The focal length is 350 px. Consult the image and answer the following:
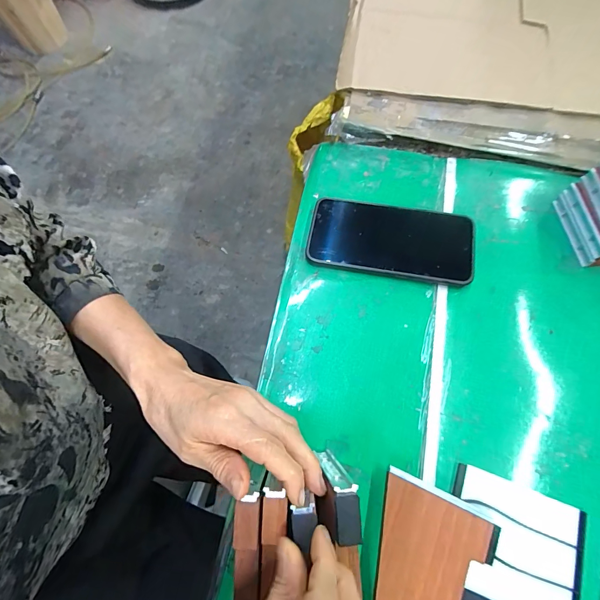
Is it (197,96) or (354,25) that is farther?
(197,96)

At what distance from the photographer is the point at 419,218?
36.3 cm

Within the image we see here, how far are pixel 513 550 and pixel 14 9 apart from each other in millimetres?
2079

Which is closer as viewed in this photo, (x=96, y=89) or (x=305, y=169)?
(x=305, y=169)

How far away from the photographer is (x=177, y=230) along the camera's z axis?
1.173 meters

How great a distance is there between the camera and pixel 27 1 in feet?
4.328

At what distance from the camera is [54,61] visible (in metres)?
1.501

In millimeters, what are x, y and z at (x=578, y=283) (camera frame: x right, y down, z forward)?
(275, -16, 346)

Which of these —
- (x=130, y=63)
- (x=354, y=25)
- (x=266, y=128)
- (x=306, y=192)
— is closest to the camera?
(x=306, y=192)

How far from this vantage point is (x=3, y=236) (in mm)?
232

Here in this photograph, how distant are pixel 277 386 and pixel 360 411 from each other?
0.250 feet

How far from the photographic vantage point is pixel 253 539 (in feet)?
0.704

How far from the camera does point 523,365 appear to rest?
1.039ft

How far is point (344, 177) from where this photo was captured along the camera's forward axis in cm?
39.7

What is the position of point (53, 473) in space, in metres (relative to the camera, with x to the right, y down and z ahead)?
(-0.147, 0.103, 0.209)

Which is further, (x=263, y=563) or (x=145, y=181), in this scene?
(x=145, y=181)

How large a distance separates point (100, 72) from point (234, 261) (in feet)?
3.533

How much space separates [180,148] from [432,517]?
1.380m

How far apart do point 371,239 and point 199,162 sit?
110.4 cm

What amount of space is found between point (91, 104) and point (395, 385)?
1.674 m

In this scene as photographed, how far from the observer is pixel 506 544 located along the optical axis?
26.7 centimetres

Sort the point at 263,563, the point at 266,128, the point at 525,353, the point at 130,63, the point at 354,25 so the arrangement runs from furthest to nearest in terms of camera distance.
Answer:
1. the point at 130,63
2. the point at 266,128
3. the point at 354,25
4. the point at 525,353
5. the point at 263,563

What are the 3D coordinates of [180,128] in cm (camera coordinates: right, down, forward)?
(-45.4, -65.1, 133.4)
